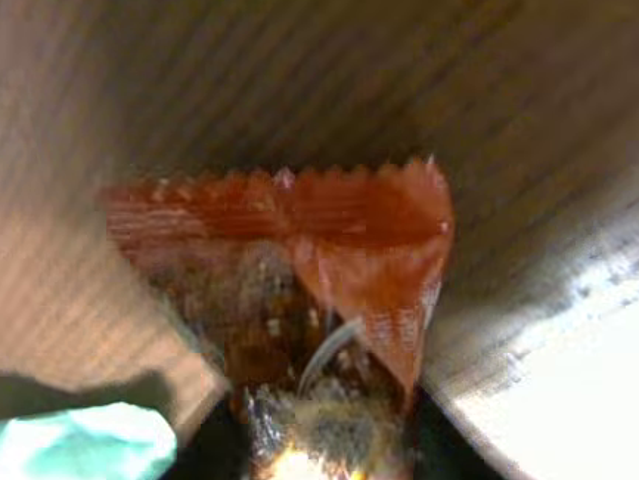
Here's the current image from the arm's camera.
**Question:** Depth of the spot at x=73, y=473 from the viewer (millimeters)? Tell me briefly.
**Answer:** The spot at x=73, y=473 appears at a camera distance of 111 mm.

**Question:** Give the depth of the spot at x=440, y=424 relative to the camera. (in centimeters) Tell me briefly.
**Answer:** In this image, the depth of the spot at x=440, y=424 is roughly 7.4 cm.

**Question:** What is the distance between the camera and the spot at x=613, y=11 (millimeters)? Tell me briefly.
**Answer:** Along the camera's viewing axis, the spot at x=613, y=11 is 61 mm out.

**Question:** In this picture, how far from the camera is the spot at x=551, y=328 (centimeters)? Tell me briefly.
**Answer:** Seen from the camera, the spot at x=551, y=328 lies at a depth of 8.3 cm.

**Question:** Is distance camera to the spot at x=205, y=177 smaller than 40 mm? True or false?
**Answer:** false

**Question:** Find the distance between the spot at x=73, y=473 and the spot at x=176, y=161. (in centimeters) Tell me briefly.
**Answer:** The distance of the spot at x=73, y=473 from the spot at x=176, y=161 is about 8.0 cm.

